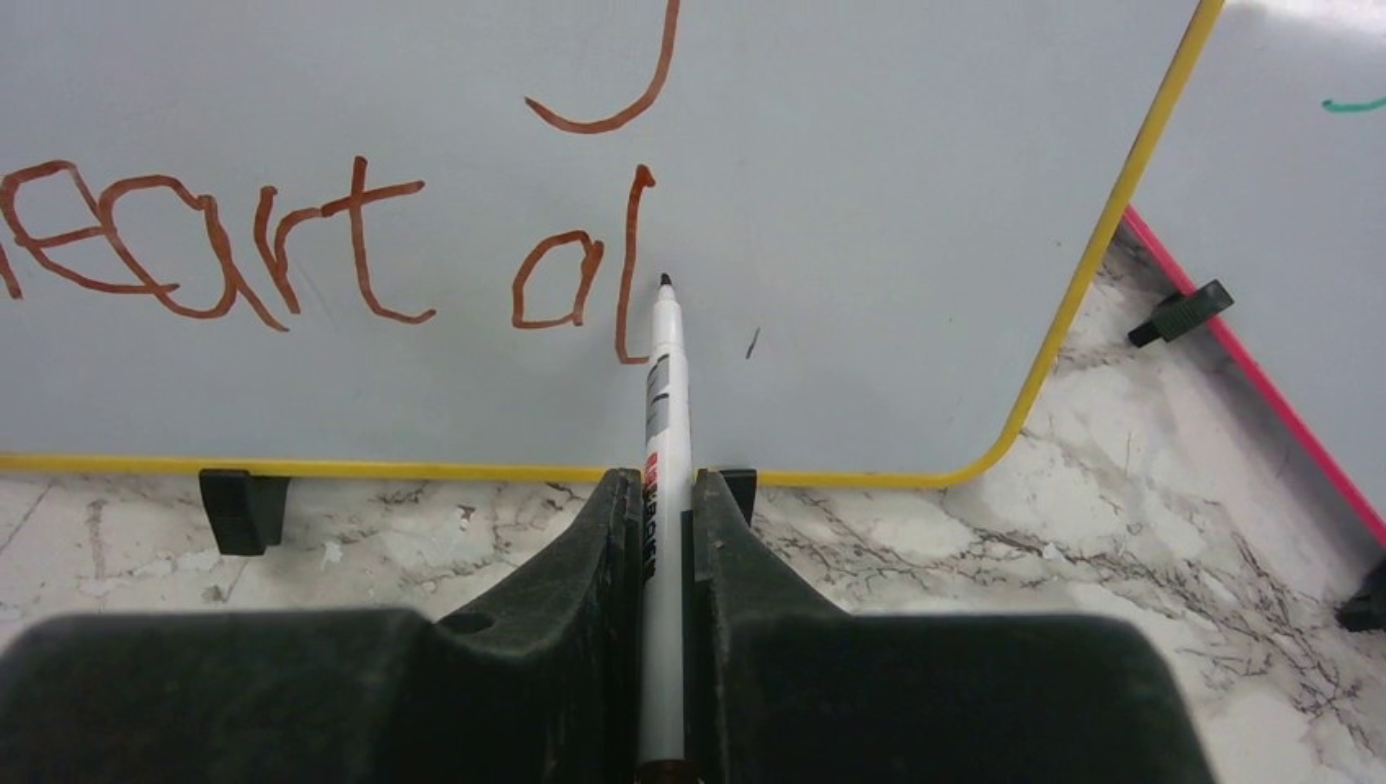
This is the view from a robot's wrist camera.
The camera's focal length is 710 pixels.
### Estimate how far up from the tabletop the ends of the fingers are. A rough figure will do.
12 cm.

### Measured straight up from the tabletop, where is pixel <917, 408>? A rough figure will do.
6 cm.

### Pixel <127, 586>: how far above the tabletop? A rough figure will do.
0 cm.

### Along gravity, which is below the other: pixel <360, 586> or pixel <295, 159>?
Pixel <360, 586>.

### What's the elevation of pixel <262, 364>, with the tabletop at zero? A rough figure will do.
6 cm.

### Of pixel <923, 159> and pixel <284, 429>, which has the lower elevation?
Pixel <284, 429>.

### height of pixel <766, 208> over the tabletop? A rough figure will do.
10 cm.

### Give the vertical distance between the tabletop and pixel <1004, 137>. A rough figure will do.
13 cm.

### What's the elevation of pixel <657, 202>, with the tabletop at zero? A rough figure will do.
10 cm.

